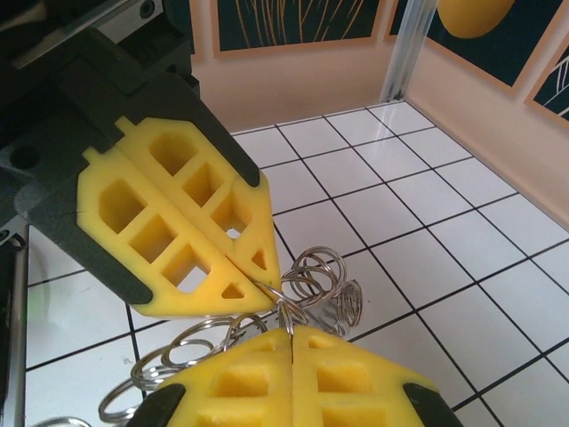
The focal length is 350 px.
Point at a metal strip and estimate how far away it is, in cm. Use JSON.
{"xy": [412, 39], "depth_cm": 71.3}
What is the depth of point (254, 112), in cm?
69.4
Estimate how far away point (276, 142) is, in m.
0.61
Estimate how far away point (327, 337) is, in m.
0.08
